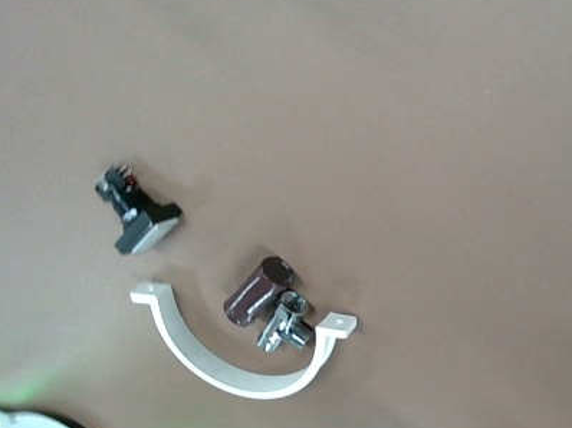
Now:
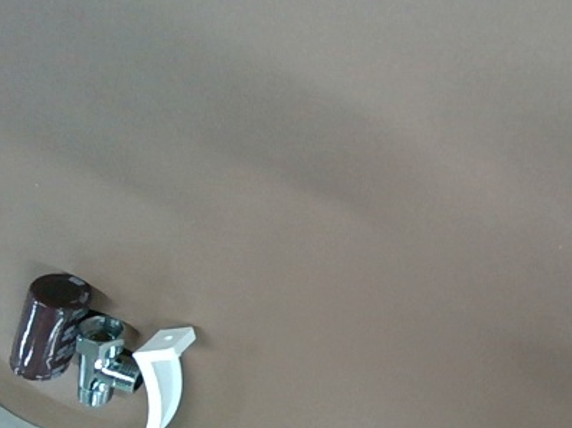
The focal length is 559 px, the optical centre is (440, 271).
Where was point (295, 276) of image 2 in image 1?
[441, 302]
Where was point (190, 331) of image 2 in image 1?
[354, 319]
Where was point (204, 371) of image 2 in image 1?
[352, 346]
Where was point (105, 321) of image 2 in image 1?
[296, 297]
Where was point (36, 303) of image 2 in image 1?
[262, 276]
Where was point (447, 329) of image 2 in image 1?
[535, 364]
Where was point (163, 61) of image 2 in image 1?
[404, 147]
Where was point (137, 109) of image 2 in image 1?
[374, 171]
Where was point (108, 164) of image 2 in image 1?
[339, 198]
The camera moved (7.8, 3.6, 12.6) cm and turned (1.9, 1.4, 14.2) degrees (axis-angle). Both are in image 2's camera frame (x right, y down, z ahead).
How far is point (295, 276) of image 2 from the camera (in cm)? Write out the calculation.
Match in image 1: (441, 302)
Lens distortion: small
With the camera's turn undone = (441, 302) rotated by (-1.9, -1.4, -14.2) degrees = (437, 321)
Parallax in x = 437 - 295 = 142 px
Pixels from centre = 437 - 440 = -3 px
Depth = (focal length × move right - pixels from centre × move ahead) / parallax = (559 × 7.8 - (-3) × 12.6) / 142 = (4360.2 - (-37.8)) / 142 = 4398 / 142 = 31.0 cm
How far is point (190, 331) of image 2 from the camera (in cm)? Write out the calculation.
Match in image 1: (354, 319)
Lens distortion: small
With the camera's turn undone = (354, 319) rotated by (-1.9, -1.4, -14.2) degrees = (357, 359)
Parallax in x = 357 - 190 = 167 px
Pixels from centre = 357 - 440 = -83 px
Depth = (focal length × move right - pixels from centre × move ahead) / parallax = (559 × 7.8 - (-83) × 12.6) / 167 = (4360.2 - (-1045.8)) / 167 = 5406 / 167 = 32.4 cm
